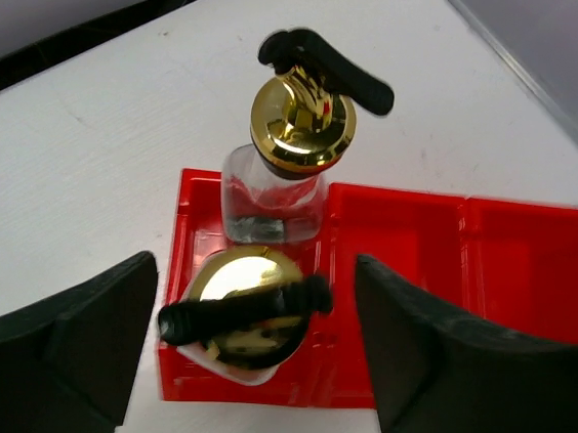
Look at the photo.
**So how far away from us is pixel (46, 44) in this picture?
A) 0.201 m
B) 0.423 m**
B) 0.423 m

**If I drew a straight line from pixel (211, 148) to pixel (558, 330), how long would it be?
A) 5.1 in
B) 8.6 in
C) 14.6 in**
C) 14.6 in

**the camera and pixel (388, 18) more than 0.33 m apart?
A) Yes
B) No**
A) Yes

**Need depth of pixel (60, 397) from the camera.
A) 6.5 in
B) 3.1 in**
B) 3.1 in

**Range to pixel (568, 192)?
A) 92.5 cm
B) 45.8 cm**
B) 45.8 cm

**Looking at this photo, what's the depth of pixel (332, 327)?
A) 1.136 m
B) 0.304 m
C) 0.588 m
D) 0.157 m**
B) 0.304 m

